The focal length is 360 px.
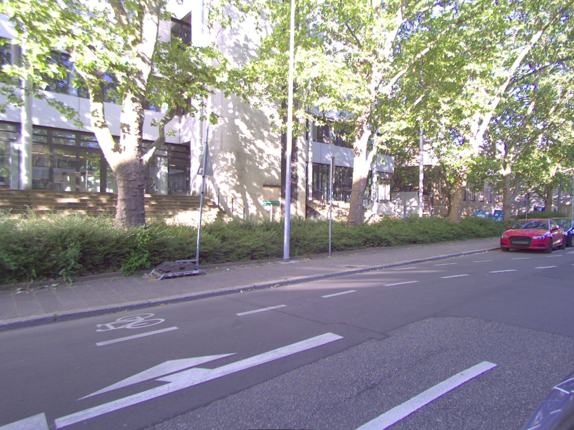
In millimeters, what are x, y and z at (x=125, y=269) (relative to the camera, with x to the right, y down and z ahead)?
(-3528, 1141, 7722)

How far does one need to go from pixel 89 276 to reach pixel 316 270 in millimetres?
5270

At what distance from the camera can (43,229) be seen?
7295 mm

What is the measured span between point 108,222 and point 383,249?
9.54 m

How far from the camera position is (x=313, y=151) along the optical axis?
29.6 metres

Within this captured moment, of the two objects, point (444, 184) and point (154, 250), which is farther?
point (444, 184)

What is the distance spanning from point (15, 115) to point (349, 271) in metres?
17.2

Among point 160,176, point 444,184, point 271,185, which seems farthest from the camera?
point 444,184

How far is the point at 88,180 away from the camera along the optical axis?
2185 centimetres

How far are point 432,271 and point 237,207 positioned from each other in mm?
11701

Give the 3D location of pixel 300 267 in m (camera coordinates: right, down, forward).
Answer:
(0.37, 1.36, 9.67)

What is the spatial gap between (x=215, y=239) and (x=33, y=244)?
4093 millimetres

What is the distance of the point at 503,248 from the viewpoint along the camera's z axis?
16.5 m

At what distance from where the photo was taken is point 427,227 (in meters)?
17.2

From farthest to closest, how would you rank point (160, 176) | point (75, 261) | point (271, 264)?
1. point (160, 176)
2. point (271, 264)
3. point (75, 261)

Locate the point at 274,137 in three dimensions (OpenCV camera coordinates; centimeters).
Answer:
(-74, -436, 2068)

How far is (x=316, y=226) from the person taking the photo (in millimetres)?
13425

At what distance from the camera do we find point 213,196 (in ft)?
62.6

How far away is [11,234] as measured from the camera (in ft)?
22.5

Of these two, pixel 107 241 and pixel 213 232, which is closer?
pixel 107 241

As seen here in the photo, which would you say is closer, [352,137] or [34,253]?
[34,253]

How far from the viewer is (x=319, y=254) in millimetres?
11709

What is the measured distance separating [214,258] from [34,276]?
3.89 meters
